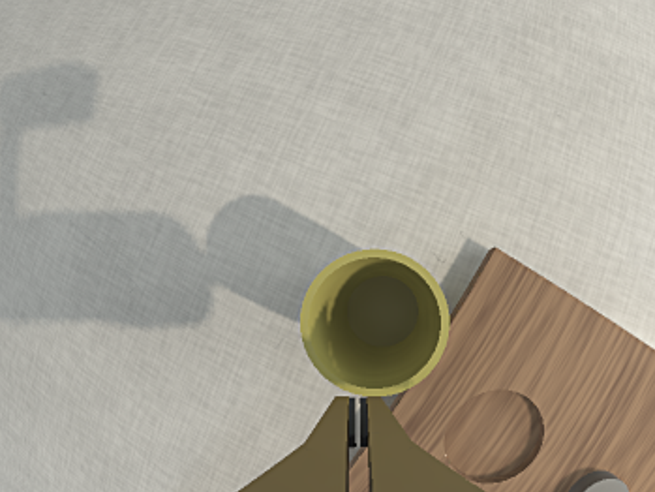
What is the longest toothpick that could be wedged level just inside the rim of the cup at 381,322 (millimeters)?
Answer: 45
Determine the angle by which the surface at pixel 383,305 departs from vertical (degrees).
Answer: 90
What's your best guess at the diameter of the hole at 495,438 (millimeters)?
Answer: 52
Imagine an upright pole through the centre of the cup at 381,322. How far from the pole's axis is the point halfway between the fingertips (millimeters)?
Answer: 20
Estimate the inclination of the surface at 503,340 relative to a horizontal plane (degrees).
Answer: 0
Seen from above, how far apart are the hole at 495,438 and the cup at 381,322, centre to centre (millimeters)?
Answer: 87
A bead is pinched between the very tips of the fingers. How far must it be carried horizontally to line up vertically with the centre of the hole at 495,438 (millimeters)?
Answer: 76
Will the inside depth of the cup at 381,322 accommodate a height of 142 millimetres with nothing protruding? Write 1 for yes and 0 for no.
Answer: 0
